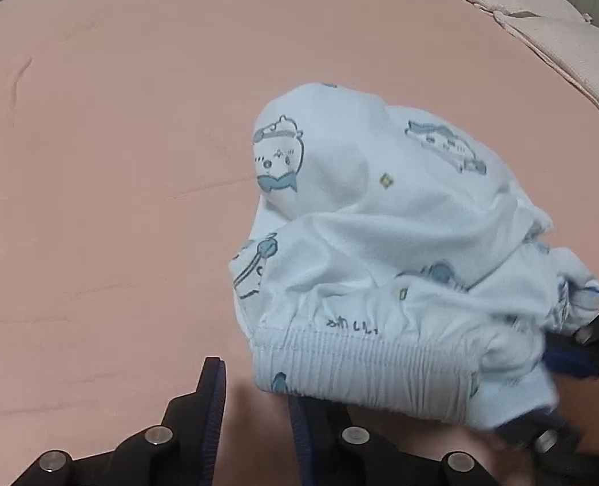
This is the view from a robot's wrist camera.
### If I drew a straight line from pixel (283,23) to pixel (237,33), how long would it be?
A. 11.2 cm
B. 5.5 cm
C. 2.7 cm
B. 5.5 cm

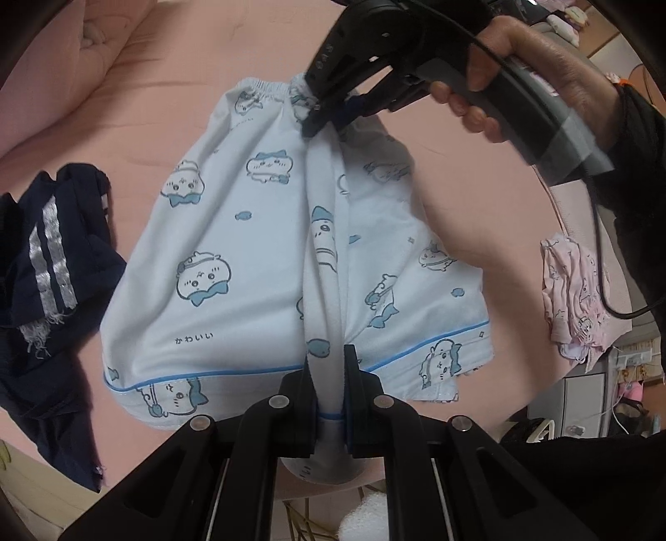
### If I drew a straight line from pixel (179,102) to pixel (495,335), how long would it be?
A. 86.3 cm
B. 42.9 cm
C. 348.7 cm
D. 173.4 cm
B. 42.9 cm

